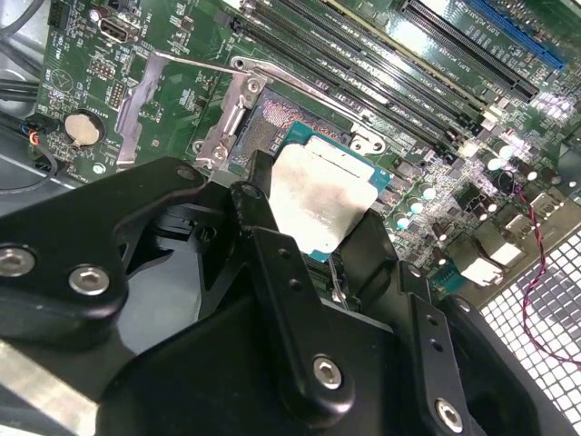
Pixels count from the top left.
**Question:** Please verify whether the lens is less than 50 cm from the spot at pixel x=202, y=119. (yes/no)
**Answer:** Yes

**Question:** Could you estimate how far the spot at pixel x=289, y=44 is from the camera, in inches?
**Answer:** 7.5

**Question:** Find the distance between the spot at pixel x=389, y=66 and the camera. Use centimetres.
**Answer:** 19.5

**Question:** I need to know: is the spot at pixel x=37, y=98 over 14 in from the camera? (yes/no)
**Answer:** No

